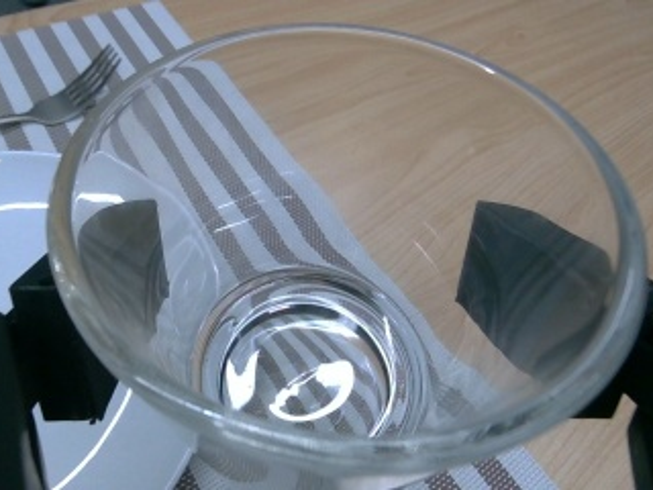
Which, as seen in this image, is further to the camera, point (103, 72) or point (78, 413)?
point (103, 72)

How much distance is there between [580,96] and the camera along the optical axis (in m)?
0.37

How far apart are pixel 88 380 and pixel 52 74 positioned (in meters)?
0.28

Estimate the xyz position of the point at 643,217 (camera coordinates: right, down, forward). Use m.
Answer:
(0.205, -0.018, 0.305)

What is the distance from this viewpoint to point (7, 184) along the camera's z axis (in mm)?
210

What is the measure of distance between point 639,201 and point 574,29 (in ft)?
0.66

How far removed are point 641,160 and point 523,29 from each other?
0.16m

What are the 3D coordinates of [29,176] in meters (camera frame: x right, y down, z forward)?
(-0.152, -0.035, 0.213)

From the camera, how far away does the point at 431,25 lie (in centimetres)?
38.3

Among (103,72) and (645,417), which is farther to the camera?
(103,72)

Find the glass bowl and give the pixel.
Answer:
[345, 254]

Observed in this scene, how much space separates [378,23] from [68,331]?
1.217ft

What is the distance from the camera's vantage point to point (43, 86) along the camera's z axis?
0.870ft

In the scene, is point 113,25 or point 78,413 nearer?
point 78,413

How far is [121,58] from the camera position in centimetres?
29.2

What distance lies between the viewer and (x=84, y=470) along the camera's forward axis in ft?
0.53

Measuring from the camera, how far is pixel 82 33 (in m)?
0.30

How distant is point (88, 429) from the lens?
0.17m
